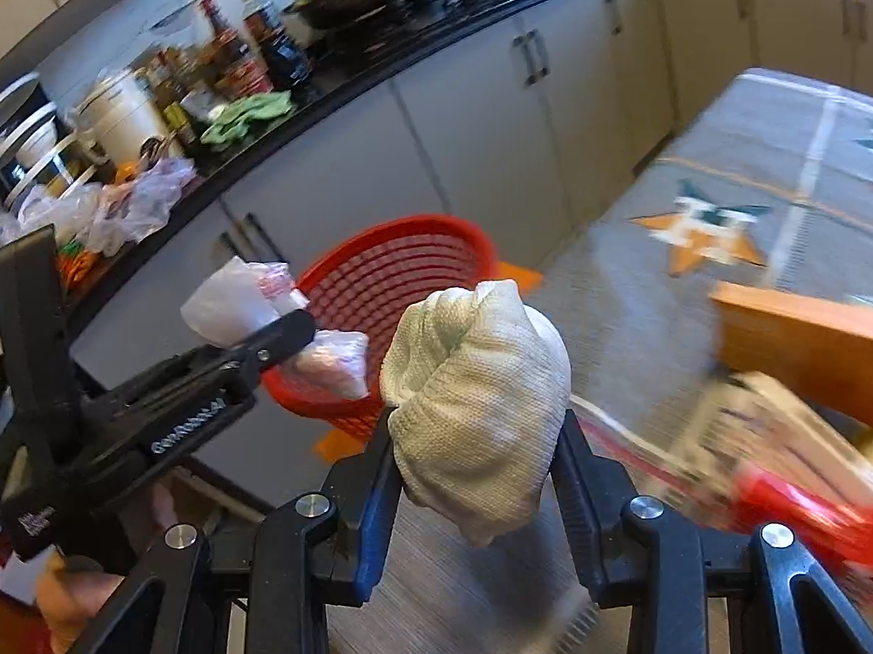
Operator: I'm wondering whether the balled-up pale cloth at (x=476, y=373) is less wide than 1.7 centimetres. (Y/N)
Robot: N
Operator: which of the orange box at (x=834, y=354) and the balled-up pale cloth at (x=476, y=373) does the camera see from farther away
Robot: orange box
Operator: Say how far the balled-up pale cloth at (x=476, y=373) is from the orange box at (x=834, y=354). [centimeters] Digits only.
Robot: 16
